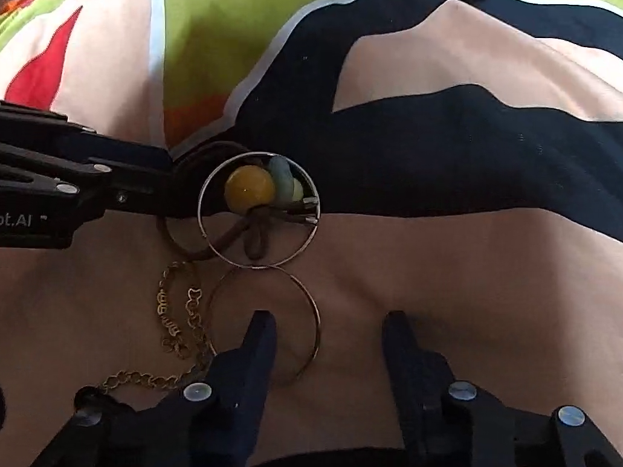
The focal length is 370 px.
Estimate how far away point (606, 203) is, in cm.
10.3
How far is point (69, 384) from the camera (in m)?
0.107
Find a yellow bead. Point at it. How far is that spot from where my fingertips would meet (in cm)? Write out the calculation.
Where the fingertips would meet: at (331, 329), depth: about 12.9 cm
Yellow bead: at (249, 186), depth: about 12.5 cm
Ahead = object depth - fingertip depth = 12.5 - 12.9 = -0.4 cm
Right of the fingertips: about -2.8 cm
Down from the fingertips: about -5.0 cm
Straight-line distance = sqrt(ahead^2 + right^2 + down^2) = sqrt((-0.4)^2 + (-2.8)^2 + (-5.0)^2) = 5.7 cm
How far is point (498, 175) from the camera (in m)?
0.115
